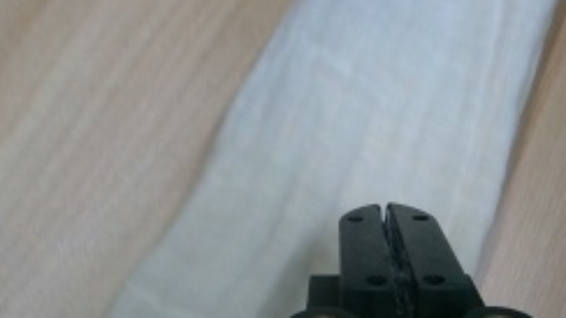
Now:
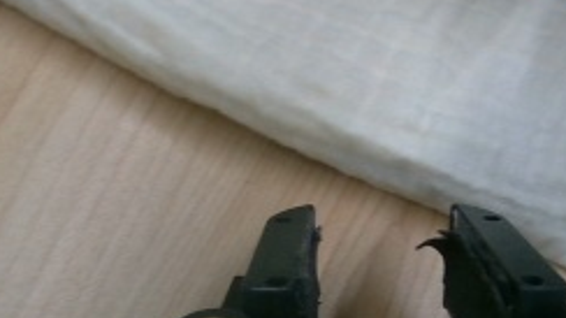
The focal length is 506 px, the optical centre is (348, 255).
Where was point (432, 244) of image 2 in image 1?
moved
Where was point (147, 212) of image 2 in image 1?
[156, 107]
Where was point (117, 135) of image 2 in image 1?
[134, 40]
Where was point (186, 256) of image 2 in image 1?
[187, 147]
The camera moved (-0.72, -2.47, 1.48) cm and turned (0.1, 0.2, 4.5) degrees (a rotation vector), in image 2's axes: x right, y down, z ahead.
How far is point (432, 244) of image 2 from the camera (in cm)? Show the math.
In image 1: it moved, so can't triangulate
Estimated depth: about 12.3 cm
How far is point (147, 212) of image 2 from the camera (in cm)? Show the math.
In image 1: (156, 107)
Lens distortion: small
With the camera's turn undone = (156, 107) rotated by (-0.1, -0.2, -4.5) degrees = (143, 123)
Disparity in y = 123 - 212 = -89 px
Pixels from centre = 123 - 255 = -132 px
Depth = (focal length * move down - pixels from centre * move ahead) / disparity = (506 * (-2.47) - (-132) * 1.48) / (-89) = (-1249.82 - (-195.36)) / (-89) = -1054.46 / (-89) = 11.8 cm
